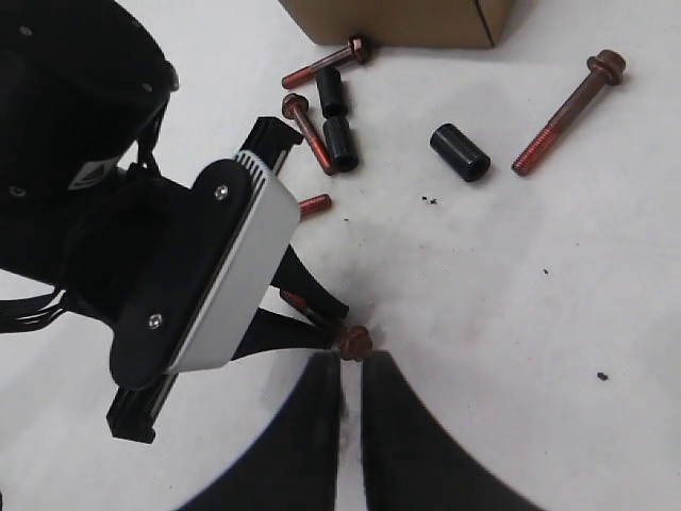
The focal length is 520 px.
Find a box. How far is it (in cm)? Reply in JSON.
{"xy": [433, 23], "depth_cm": 31.8}
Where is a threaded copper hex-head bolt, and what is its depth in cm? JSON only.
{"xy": [607, 66], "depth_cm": 25.8}
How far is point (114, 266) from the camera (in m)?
0.186
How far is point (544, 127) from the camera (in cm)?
26.9
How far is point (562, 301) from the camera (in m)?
0.245
